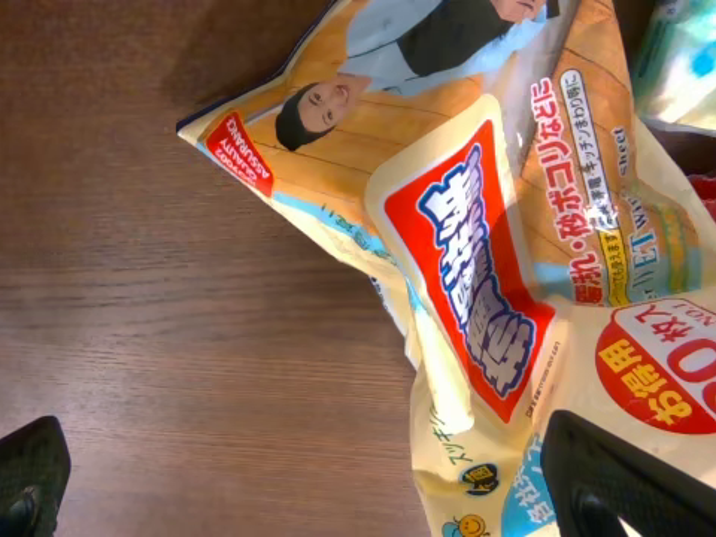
Q1. Is my end effector aligned on the red label located at (228,143) inside 3 centimeters?
A1. no

Q2. Checking alignment with the bag located at (442,142): does the arm go left or right?
A2. Should be right.

Q3. In the gripper frame, what's the up/down move from the current aim to the bag located at (442,142)? (in cm)
A3. Should be 4.7 centimeters up.

Q4. How far ahead along the tool axis is the red label located at (228,143) from the TCP? (in cm)
A4. Approx. 7.9 centimeters.

